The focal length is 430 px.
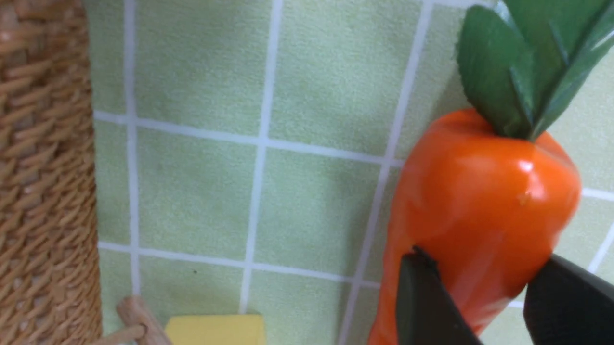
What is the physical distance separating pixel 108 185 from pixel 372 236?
8.5 centimetres

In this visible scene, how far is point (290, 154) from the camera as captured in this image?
0.425 ft

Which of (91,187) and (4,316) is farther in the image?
(91,187)

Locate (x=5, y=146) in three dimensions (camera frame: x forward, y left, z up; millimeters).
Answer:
(90, 62, 5)

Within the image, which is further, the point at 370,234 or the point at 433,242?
the point at 370,234

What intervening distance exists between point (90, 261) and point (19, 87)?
0.07 metres

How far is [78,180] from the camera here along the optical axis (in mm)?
121

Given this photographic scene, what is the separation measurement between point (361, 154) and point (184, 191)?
0.184ft

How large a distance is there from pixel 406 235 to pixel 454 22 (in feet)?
0.18

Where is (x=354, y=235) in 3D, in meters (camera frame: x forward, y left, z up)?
(0.139, -0.015, -0.020)

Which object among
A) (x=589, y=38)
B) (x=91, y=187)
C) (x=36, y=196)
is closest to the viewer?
(x=589, y=38)

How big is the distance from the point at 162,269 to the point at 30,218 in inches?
2.12

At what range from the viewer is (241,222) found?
14.0 cm

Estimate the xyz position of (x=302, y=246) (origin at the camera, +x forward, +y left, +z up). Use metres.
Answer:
(0.142, 0.002, -0.024)

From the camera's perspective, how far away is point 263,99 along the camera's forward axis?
0.12 metres

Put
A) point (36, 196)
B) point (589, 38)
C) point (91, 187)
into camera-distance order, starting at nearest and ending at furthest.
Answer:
point (589, 38)
point (36, 196)
point (91, 187)

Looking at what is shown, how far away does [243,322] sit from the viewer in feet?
0.50

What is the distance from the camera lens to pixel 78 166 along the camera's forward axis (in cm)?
12.0

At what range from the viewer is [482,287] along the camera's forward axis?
100 millimetres

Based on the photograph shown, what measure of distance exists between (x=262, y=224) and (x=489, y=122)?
7.5 centimetres

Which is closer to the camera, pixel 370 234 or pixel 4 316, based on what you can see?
pixel 4 316

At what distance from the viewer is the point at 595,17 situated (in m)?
0.08

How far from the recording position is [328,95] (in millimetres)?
122
